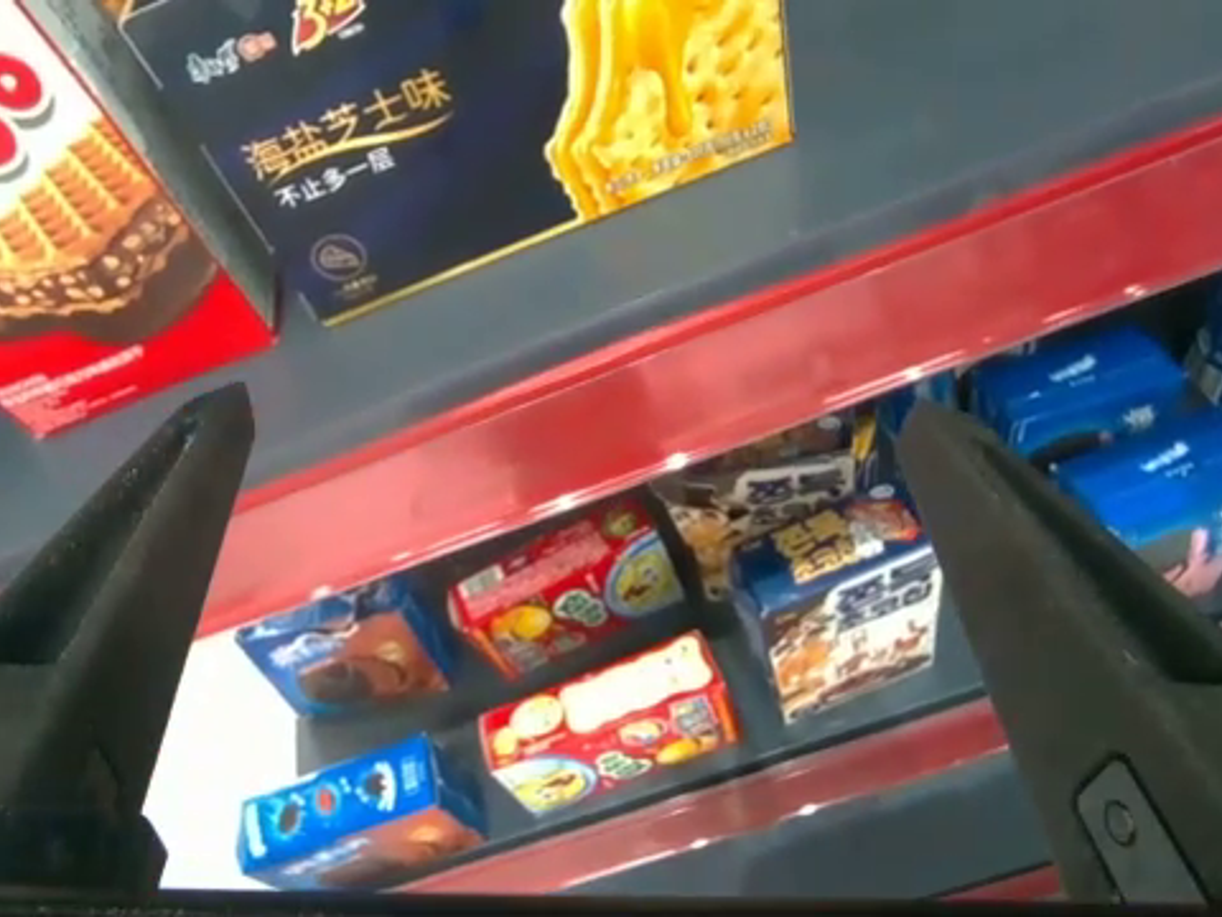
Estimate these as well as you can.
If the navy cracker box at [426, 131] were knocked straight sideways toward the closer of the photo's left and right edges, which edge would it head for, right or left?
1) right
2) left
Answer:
2
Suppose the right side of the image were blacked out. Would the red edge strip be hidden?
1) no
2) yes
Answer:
2
